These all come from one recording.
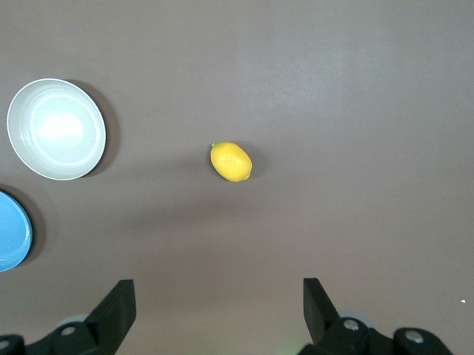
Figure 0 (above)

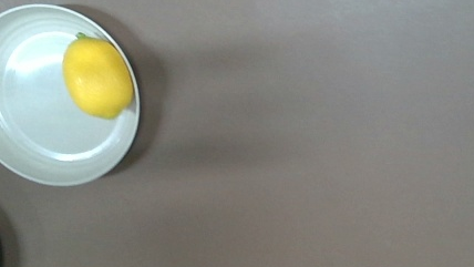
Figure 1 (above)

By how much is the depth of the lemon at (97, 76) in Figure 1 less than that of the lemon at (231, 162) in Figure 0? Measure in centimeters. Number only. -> 12.6
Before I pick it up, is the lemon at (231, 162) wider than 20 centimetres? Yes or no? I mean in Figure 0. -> No.
